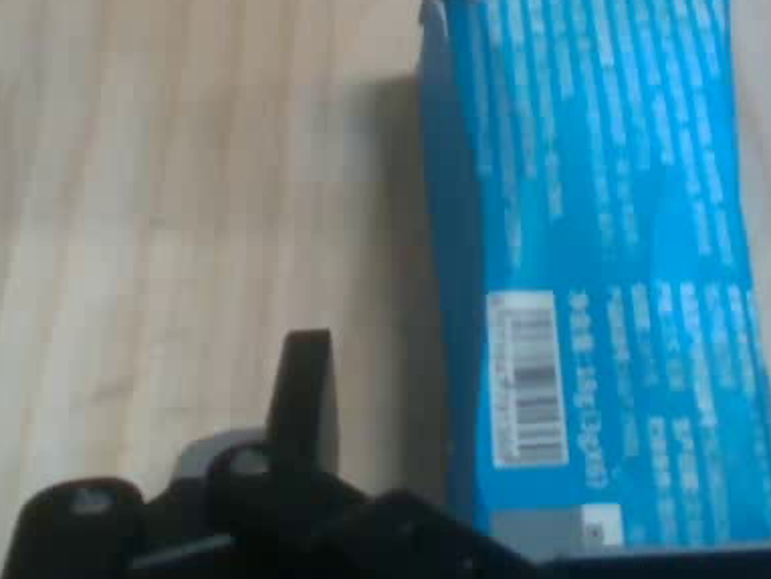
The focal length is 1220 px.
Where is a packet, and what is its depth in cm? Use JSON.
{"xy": [600, 253], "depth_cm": 19.8}
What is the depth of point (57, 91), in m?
0.269
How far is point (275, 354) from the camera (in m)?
0.238
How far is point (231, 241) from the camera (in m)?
0.251
